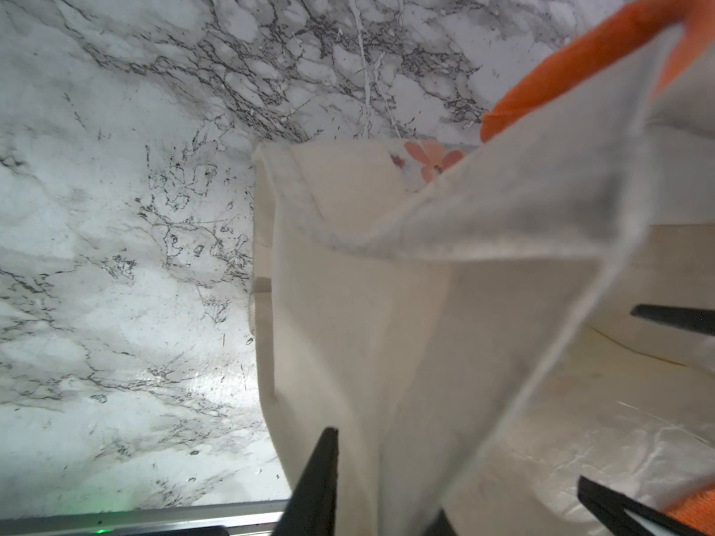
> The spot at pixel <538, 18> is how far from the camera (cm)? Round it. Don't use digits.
Thirty-two centimetres.
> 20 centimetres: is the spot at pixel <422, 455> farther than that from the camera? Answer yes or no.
No.
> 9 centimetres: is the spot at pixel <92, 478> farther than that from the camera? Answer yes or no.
Yes.
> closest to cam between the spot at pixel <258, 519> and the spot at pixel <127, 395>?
The spot at pixel <127, 395>.
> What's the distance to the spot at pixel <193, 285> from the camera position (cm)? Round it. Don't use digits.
Twenty-three centimetres.
